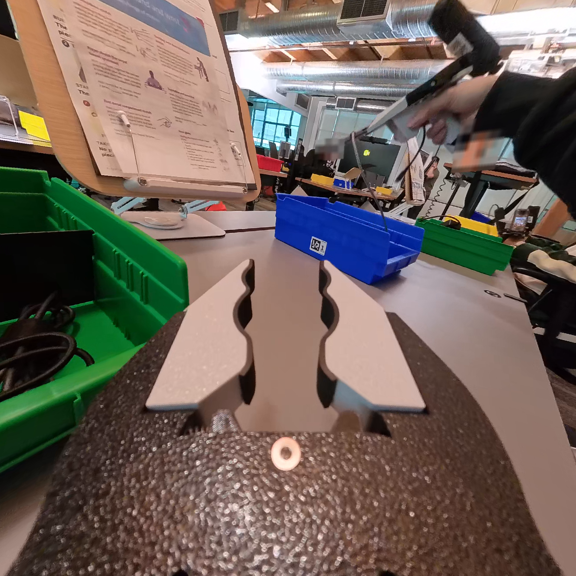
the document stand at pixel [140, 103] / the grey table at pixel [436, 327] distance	54.3 cm.
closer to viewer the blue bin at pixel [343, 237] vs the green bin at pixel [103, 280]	The green bin.
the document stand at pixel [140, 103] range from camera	34.2 cm.
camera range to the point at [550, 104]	28.7 cm.
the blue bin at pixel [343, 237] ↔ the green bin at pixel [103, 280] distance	37.8 cm.
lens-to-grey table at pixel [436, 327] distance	36.9 cm.
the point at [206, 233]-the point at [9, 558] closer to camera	The point at [9, 558].
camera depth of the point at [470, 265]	77.6 cm.
